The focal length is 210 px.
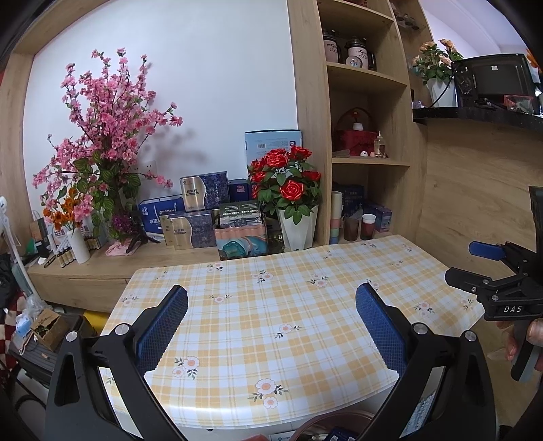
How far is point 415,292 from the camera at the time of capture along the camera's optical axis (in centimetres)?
50.8

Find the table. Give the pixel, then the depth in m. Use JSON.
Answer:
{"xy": [272, 305], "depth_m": 0.544}

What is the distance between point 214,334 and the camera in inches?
17.66

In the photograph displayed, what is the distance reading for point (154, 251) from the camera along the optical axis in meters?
0.923

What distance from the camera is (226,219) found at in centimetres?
88.5

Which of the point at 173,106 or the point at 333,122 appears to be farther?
the point at 333,122

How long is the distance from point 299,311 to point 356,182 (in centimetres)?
86.1

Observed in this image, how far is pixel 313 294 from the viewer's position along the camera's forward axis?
1.875 ft

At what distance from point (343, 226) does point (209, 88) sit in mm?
987

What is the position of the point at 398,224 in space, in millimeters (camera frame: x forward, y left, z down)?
(905, -643, -6)

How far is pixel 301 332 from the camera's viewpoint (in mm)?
446

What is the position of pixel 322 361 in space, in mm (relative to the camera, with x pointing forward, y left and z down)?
(365, -110, 287)

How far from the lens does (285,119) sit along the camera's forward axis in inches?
38.19

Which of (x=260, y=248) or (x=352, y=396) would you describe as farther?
(x=260, y=248)

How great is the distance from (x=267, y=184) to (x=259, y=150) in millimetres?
283

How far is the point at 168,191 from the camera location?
3.366ft

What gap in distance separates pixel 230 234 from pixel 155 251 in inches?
18.10

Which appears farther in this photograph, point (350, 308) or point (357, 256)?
point (357, 256)
